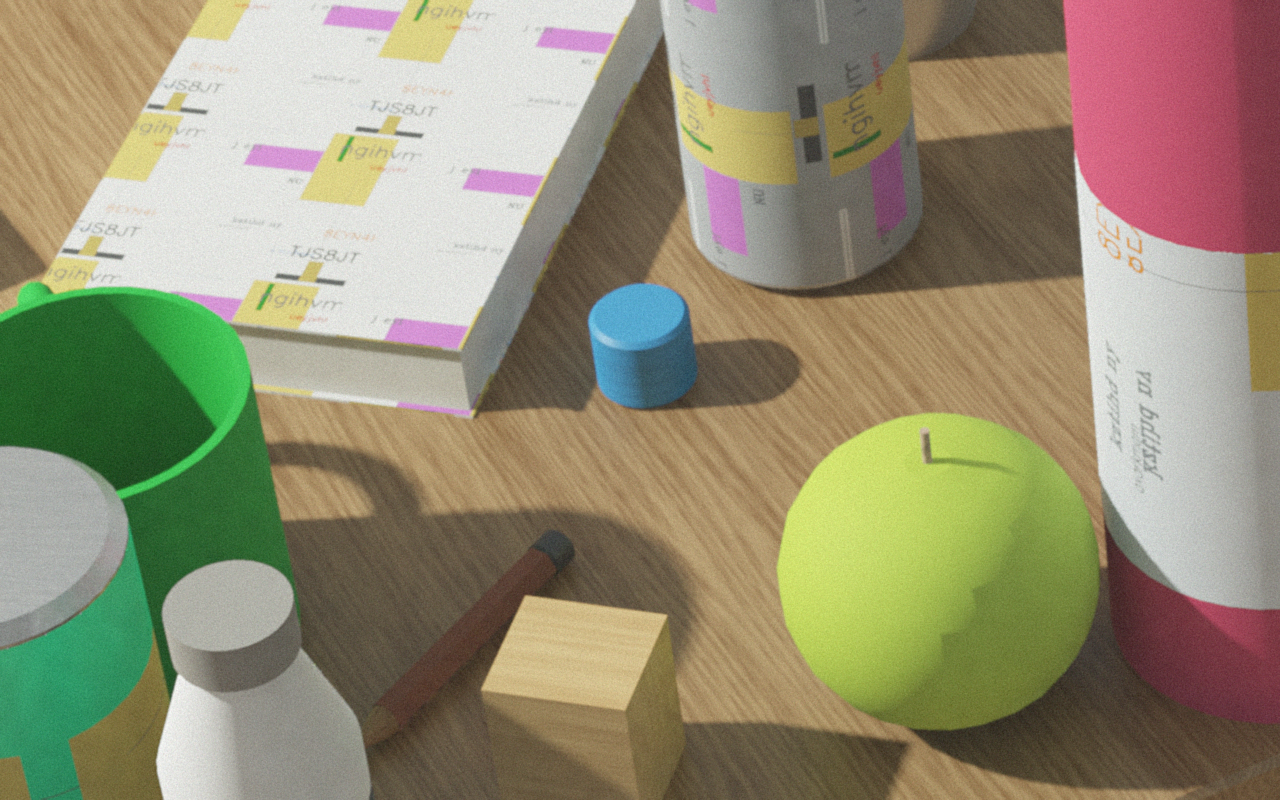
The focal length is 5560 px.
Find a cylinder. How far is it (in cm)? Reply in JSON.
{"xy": [643, 346], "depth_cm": 151.6}
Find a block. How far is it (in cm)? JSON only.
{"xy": [584, 704], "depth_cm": 138.0}
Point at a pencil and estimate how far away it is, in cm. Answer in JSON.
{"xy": [467, 636], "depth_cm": 145.6}
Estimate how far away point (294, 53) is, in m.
1.631
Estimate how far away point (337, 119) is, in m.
1.604
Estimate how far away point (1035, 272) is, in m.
1.557
